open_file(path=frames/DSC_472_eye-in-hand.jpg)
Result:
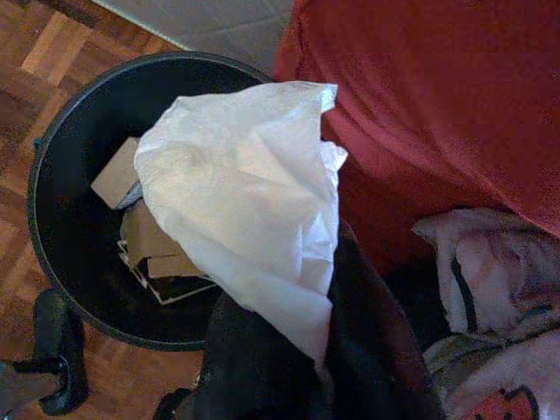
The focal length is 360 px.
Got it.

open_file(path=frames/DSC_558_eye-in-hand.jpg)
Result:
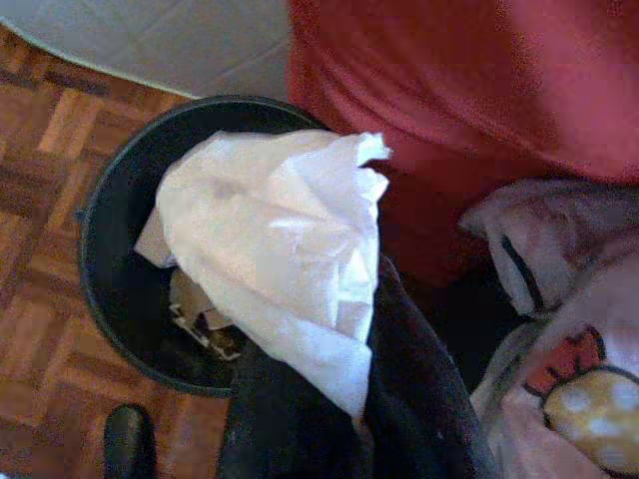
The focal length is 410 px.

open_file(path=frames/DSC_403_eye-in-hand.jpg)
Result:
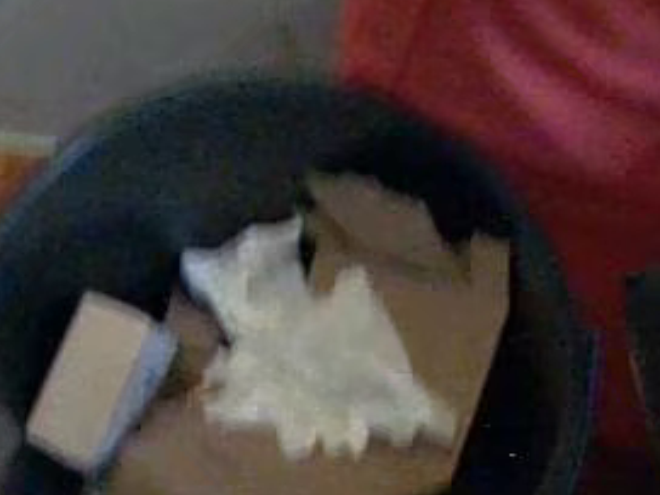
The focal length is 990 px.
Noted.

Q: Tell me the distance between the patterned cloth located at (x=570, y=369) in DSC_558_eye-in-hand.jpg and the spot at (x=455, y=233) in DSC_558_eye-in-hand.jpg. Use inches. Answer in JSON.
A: {"result_in": 9.3}
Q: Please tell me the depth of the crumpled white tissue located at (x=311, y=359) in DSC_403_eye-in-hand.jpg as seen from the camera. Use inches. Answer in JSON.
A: {"result_in": 22.8}
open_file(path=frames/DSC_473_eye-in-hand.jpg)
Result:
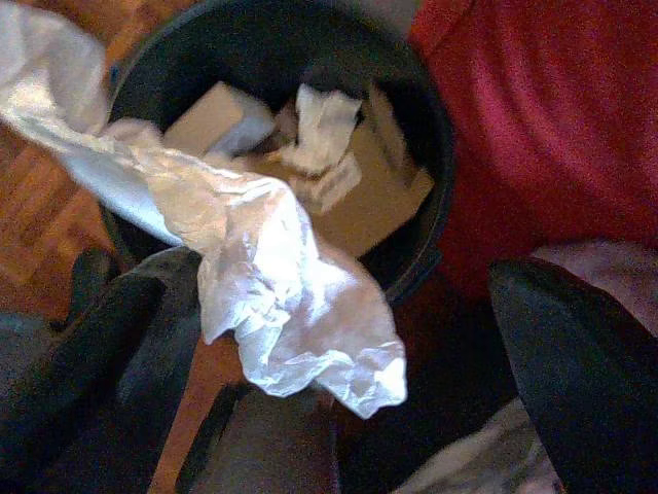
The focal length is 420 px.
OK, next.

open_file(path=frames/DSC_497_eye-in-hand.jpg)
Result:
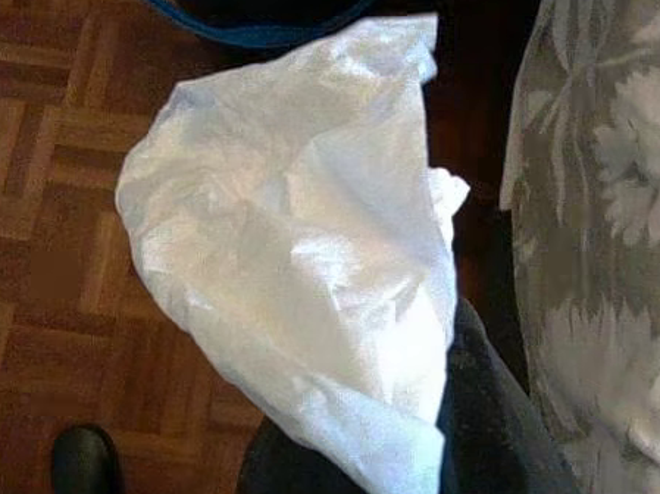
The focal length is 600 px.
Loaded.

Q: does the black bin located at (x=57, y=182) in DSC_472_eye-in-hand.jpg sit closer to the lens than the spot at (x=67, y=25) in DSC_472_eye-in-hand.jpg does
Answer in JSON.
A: {"result": true}
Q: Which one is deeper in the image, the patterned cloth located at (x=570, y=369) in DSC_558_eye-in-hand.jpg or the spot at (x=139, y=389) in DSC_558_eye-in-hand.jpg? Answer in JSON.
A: {"result": "spot at (x=139, y=389) in DSC_558_eye-in-hand.jpg"}
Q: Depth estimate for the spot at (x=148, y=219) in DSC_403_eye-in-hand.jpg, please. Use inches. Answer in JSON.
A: {"result_in": 22.7}
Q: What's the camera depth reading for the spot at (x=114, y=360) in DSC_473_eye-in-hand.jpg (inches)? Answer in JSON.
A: {"result_in": 2.4}
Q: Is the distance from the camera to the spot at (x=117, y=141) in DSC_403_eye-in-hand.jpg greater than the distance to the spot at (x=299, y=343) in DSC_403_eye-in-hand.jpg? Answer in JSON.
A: {"result": false}
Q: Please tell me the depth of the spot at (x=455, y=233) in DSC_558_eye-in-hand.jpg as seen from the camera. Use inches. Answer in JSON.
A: {"result_in": 18.5}
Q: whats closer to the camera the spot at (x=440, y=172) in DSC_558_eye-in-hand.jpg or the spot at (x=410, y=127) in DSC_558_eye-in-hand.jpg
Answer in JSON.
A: {"result": "spot at (x=410, y=127) in DSC_558_eye-in-hand.jpg"}
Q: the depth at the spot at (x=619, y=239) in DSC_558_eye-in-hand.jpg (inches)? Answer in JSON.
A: {"result_in": 11.6}
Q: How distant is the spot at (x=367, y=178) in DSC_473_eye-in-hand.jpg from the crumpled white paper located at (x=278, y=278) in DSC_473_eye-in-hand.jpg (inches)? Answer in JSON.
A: {"result_in": 13.8}
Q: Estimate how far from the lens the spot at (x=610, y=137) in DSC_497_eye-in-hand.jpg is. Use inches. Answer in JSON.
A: {"result_in": 13.5}
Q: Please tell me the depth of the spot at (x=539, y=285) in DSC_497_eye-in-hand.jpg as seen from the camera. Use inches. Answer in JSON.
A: {"result_in": 16.9}
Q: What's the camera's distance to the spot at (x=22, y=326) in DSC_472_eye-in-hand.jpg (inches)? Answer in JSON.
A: {"result_in": 23.5}
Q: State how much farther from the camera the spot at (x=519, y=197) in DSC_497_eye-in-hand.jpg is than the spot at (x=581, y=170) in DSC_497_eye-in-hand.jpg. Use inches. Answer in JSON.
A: {"result_in": 4.2}
